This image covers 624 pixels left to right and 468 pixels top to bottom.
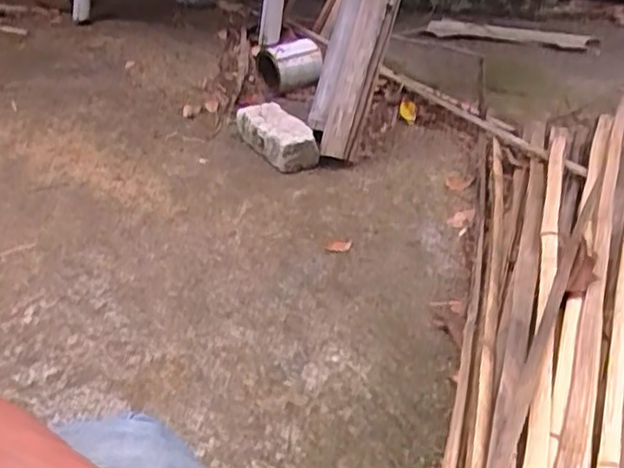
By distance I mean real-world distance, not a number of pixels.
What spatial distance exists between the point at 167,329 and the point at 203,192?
0.382 meters

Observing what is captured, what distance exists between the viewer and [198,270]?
1.062m

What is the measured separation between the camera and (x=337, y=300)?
1.004 meters

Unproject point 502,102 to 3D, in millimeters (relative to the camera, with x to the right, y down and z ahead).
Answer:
(436, -302, 1562)

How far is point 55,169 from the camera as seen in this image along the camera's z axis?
4.254ft

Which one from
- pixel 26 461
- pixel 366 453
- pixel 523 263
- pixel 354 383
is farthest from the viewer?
pixel 523 263

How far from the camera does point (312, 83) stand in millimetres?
1535

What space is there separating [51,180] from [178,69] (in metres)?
0.494

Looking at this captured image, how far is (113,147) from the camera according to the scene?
1363mm

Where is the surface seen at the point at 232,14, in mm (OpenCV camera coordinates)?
(-226, -626, 1896)

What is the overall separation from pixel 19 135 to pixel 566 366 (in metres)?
1.167

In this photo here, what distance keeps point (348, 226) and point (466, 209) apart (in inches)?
8.46

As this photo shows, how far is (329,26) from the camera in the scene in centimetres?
177.9

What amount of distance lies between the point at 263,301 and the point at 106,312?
0.765 feet

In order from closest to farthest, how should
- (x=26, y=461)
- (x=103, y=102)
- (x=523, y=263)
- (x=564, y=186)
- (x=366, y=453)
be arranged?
(x=26, y=461) < (x=366, y=453) < (x=523, y=263) < (x=564, y=186) < (x=103, y=102)

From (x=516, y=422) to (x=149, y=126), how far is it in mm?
1051

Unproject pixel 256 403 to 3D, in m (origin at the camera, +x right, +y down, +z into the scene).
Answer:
(-0.071, 0.216, 0.850)

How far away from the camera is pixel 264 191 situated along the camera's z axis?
125.3 cm

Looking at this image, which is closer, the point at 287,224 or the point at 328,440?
the point at 328,440

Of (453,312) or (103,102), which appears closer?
(453,312)

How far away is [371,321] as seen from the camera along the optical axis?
97.4cm

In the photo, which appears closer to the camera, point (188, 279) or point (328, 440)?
point (328, 440)

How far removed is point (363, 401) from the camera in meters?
0.858
